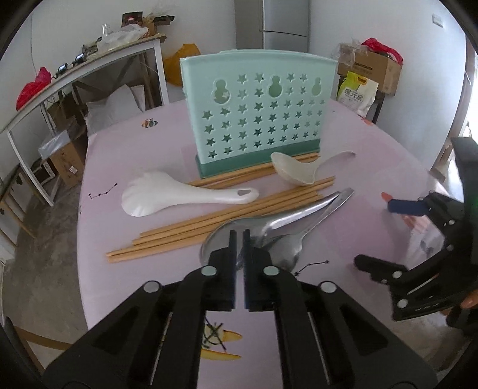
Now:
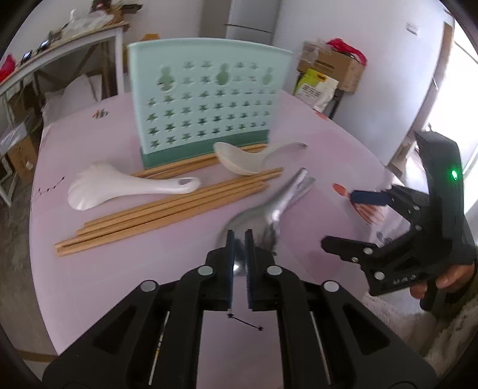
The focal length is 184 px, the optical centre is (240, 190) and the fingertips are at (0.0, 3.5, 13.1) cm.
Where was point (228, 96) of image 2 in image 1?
[281, 107]
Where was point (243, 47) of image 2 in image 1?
[292, 59]
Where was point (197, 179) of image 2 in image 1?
[256, 190]
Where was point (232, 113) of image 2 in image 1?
[286, 124]
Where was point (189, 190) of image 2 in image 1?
[248, 200]
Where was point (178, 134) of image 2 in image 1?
[235, 145]
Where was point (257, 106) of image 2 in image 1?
[309, 116]
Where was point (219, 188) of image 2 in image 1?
[277, 199]
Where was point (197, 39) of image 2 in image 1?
[245, 52]
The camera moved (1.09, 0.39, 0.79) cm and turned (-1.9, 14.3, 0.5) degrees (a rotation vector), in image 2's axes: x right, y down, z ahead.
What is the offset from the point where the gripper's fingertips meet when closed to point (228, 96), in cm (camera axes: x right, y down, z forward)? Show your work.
Same point in image 1: (281, 107)
Lens distortion: small
With the camera's turn undone = (281, 107) rotated by (1.9, -14.3, -0.5) degrees = (234, 101)
Disparity in x = 234 - 228 = 6 px, too small to triangulate
Depth ≈ 18.6 cm
Right of the camera ≈ -1.2 cm
Down from the camera ≈ -10.5 cm
Offset = (right, down, depth) - fingertips = (-1.2, -10.5, 18.6) - (0.0, 3.5, 13.1) = (-1.2, -14.0, 5.5) cm
Between the fingers? no
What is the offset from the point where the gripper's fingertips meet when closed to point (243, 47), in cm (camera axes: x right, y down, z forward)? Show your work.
Same point in image 1: (292, 59)
Lens distortion: too large to triangulate
Depth ≈ 14.7 cm
Right of the camera ≈ 0.4 cm
Down from the camera ≈ -14.7 cm
Offset = (right, down, depth) - fingertips = (0.4, -14.7, 14.7) - (0.0, 3.5, 13.1) = (0.4, -18.2, 1.6) cm
Between the fingers? no
